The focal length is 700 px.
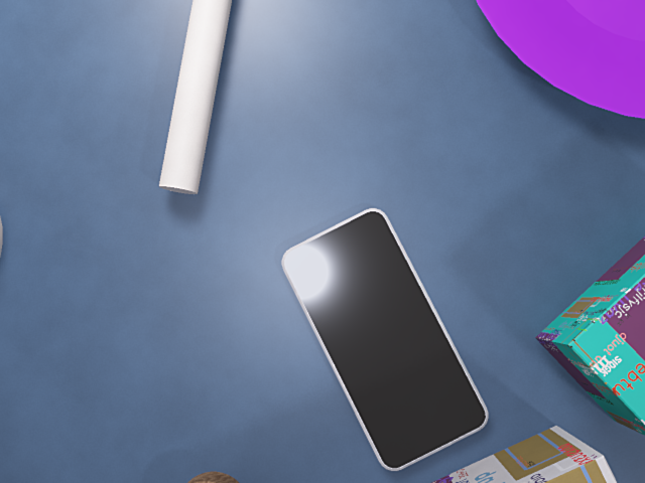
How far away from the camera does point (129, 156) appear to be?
468mm

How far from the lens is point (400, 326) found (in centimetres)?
44.1

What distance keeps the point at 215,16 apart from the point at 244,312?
0.19 meters

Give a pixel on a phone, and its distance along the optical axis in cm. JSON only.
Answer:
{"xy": [384, 339], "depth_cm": 44.0}

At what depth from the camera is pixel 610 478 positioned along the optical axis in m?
0.35

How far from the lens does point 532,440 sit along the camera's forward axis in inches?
16.92

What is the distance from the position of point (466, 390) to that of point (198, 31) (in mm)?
282

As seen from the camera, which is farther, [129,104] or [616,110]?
[129,104]

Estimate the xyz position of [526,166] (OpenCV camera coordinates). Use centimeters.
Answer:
(13.2, -4.8, 45.3)

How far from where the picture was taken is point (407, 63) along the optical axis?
0.46 m

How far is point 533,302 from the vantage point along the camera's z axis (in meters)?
0.45

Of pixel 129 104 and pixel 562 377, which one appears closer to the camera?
pixel 562 377

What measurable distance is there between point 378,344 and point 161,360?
0.462 feet

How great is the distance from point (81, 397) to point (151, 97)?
0.20 meters

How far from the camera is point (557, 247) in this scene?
1.468 ft

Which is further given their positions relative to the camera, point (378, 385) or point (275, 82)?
point (275, 82)

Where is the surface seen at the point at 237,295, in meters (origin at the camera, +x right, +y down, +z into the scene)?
(-0.055, 0.035, 0.456)

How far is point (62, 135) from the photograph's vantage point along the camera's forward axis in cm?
47.2
